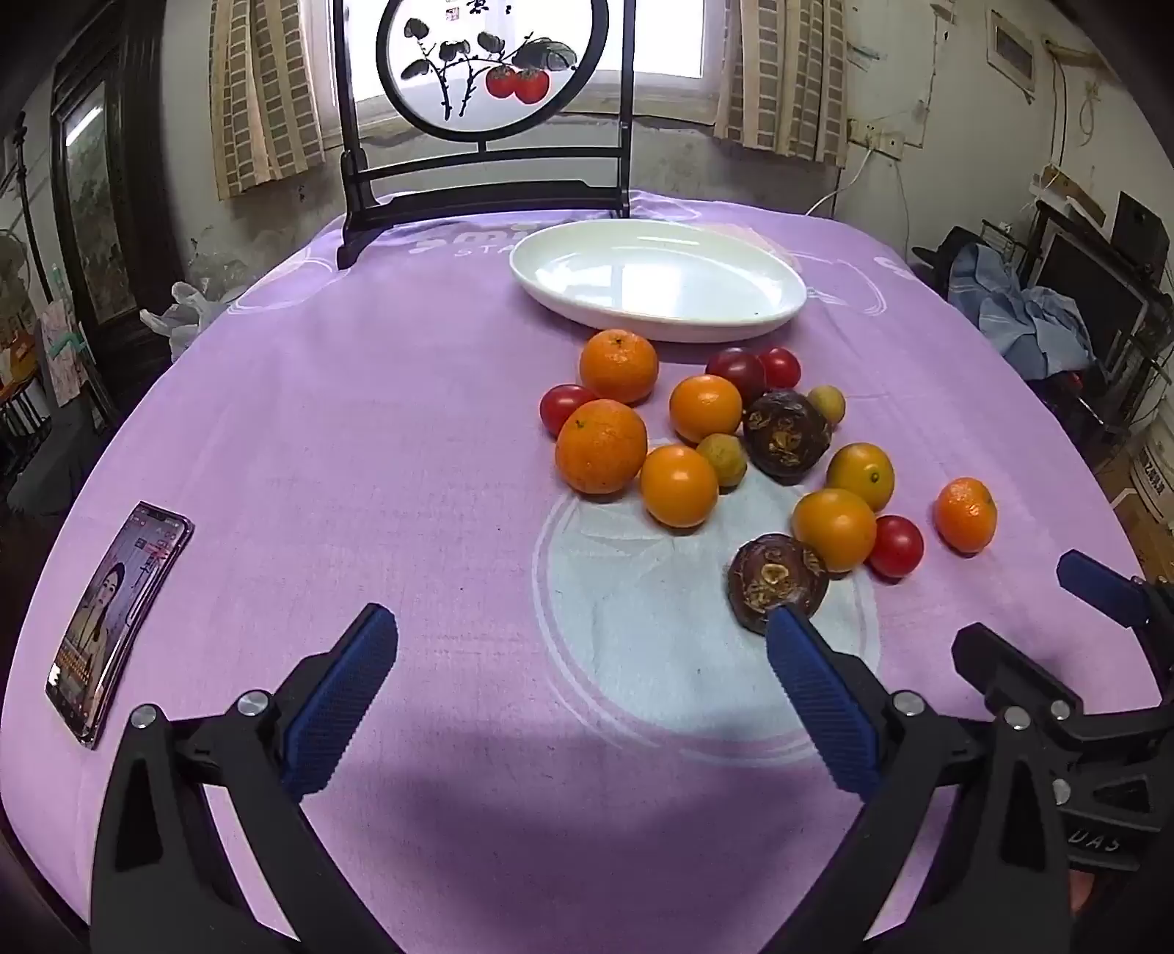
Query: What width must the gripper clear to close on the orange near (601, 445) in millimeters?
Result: 39
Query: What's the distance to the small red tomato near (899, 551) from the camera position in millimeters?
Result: 167
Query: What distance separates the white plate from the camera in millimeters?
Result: 378
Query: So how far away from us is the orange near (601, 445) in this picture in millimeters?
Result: 195
